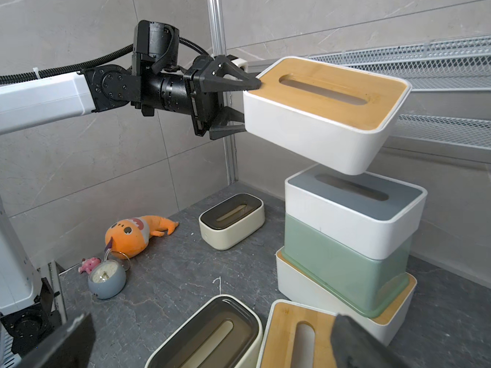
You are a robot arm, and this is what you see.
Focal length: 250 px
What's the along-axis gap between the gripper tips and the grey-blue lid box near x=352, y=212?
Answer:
22.8 cm
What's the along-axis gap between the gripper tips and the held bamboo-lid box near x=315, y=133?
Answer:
21.9 cm
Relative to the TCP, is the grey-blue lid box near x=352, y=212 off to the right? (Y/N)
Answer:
Y
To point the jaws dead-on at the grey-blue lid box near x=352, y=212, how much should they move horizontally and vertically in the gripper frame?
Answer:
Right 18.7 cm / down 9.5 cm
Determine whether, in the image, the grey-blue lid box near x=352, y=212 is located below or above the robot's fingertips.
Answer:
Above
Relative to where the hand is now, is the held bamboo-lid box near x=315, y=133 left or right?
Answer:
Right
